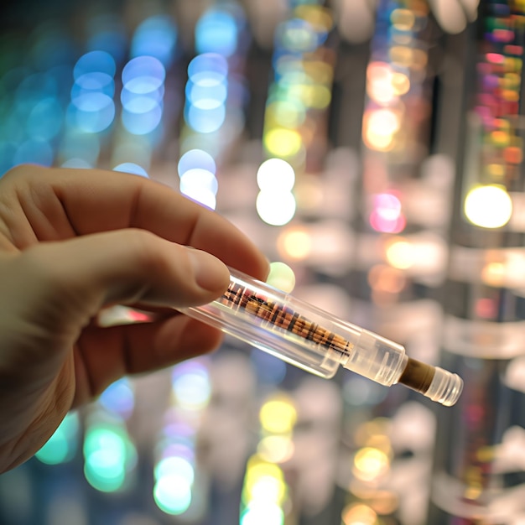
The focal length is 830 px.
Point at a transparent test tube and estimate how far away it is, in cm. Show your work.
Location: (319, 339)
Edges: (183, 309), (460, 392)
Apparent size = √((460 - 183)² + (392 - 309)²) = 289 px
True size ≈ 8.5 cm
Depth = focal length × true size / apparent size = 830 × 8.5 / 289 = 24.4 cm
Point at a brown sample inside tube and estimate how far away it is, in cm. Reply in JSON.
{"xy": [417, 376], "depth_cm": 23.6}
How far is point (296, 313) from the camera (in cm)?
24.4
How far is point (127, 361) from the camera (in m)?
0.296
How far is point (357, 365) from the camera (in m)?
0.241
